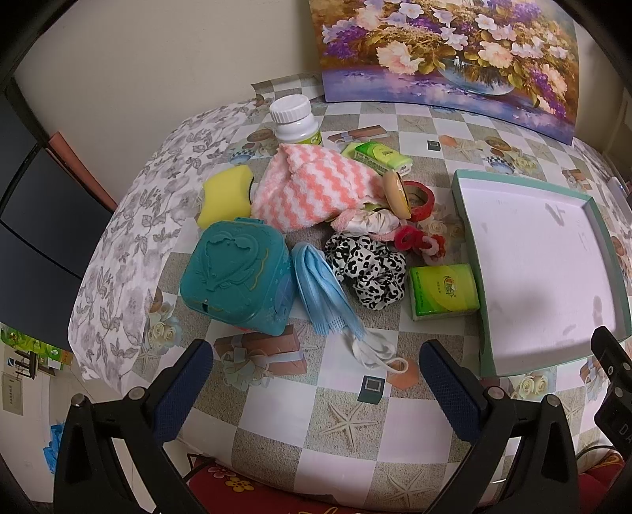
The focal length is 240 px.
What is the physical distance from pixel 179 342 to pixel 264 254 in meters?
0.179

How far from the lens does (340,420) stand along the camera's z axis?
187 millimetres

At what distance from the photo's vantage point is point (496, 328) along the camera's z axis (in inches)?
7.24

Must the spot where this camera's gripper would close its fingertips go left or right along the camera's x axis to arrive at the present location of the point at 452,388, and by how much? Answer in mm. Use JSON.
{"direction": "right", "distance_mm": 51}

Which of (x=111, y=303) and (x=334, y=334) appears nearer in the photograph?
(x=334, y=334)

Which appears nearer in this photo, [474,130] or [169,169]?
[474,130]

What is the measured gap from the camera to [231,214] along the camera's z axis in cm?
27.9

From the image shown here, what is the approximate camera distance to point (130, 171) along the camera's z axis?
32.68 inches

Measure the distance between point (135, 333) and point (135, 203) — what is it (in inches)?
12.33

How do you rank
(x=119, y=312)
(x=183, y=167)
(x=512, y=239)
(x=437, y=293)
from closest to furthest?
(x=437, y=293) < (x=512, y=239) < (x=119, y=312) < (x=183, y=167)

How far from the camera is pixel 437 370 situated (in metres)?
0.085

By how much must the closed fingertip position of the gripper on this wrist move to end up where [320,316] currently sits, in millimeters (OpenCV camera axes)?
(5, 3, 70)

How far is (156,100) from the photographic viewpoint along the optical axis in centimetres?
51.3

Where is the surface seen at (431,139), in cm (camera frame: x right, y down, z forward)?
(18.1, -20.5, 30.7)

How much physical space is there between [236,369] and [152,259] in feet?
0.766

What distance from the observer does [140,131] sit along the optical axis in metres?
0.626

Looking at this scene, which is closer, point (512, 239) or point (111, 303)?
point (512, 239)

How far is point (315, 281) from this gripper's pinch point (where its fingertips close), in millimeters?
64

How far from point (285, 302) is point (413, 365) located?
130 millimetres

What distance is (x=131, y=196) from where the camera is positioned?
17.26 inches

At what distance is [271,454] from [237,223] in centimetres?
21.3

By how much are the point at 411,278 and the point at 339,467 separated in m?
0.185

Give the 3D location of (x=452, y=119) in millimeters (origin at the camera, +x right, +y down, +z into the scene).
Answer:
(249, -276, 324)

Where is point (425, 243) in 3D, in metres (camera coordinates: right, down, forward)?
(0.102, -0.026, 0.207)

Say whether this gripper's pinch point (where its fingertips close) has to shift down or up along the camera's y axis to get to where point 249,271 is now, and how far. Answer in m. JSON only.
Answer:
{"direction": "up", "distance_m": 0.035}

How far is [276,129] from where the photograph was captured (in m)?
0.268

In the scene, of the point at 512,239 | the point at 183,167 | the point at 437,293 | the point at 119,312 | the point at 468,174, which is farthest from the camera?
the point at 183,167
